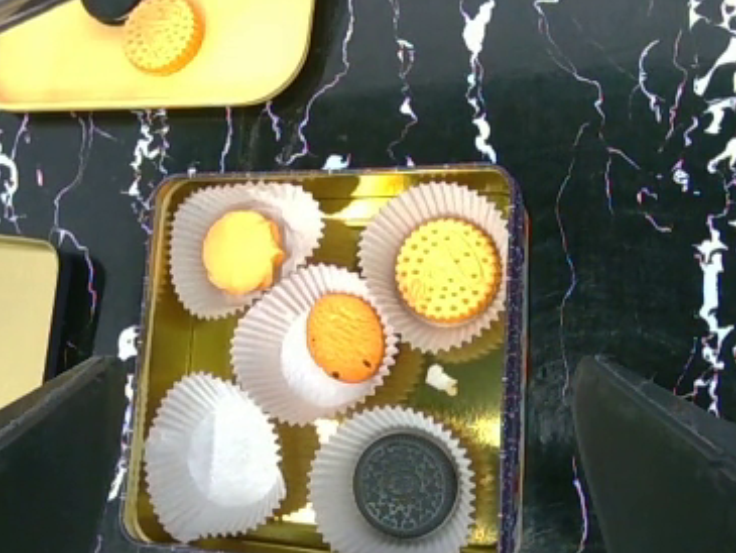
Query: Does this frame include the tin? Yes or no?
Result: yes
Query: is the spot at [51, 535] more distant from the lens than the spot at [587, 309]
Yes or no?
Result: no
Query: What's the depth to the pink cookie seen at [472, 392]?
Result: pink cookie not visible
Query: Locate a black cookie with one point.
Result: [402, 481]
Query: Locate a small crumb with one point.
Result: [442, 380]
